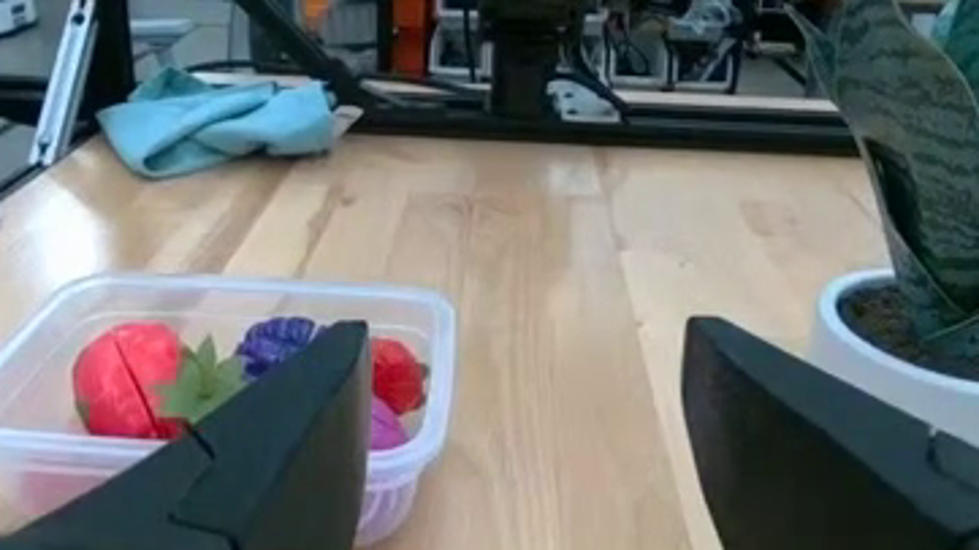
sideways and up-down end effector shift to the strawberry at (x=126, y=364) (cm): left 13.3, down 12.1
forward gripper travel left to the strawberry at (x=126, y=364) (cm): 19.9
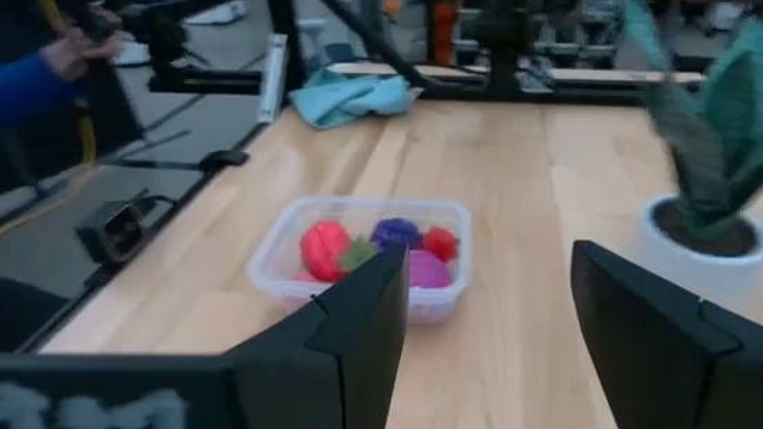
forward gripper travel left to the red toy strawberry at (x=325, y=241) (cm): 25.2
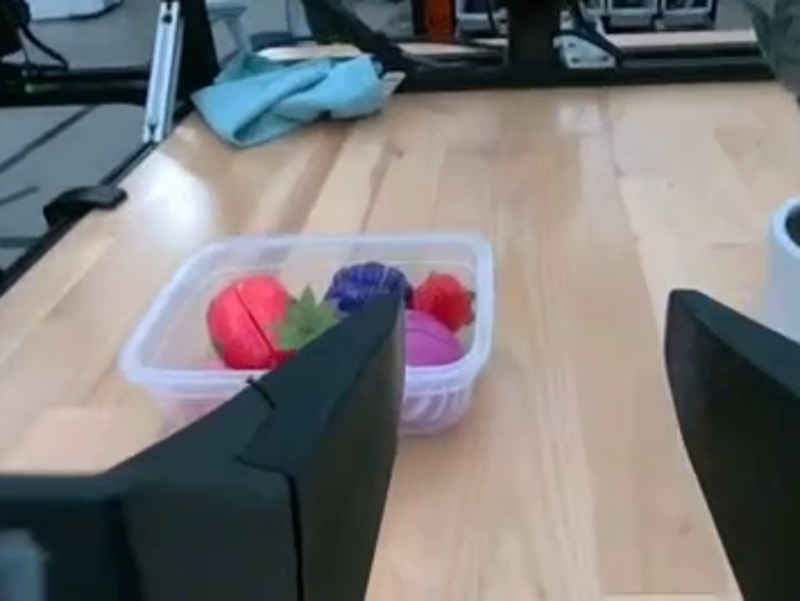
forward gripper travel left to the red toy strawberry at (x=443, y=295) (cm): 24.5
